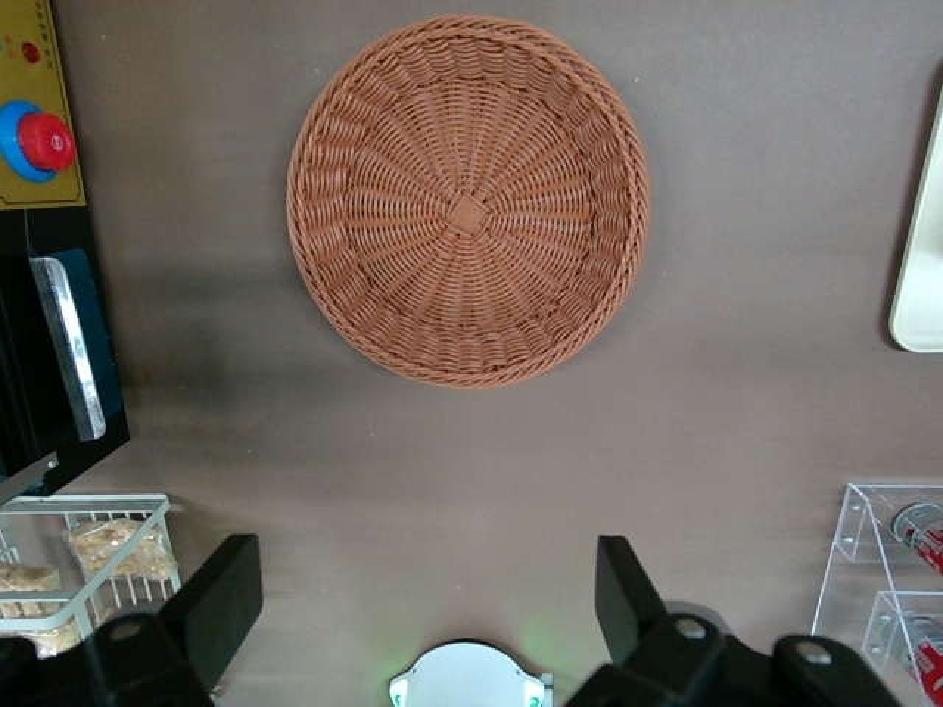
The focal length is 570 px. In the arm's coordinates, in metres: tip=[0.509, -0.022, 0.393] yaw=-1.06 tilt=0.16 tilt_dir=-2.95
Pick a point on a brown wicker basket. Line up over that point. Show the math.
Brown wicker basket: at (469, 183)
Where the gripper would land: (480, 291)
Error right in the image ≈ -0.009 m
Error up in the image ≈ 0.094 m
Image right, in the arm's axes = (cos(yaw), sin(yaw)) = (cos(-1.06), sin(-1.06)) = (0.489, -0.872)
Image up, in the arm's axes = (-sin(yaw), cos(yaw)) = (0.872, 0.489)
Move = error right × image right + error up × image up = -0.009 × (0.489, -0.872) + 0.094 × (0.872, 0.489) = (0.078, 0.054) m
Goal = tip + move = (0.509, -0.022) + (0.078, 0.054) = (0.587, 0.032) m
Distance to move = √(0.078² + 0.054²) = 0.095 m
Lined up before the move (within 0.02 m)? 0.095 ≥ 0.02, so no
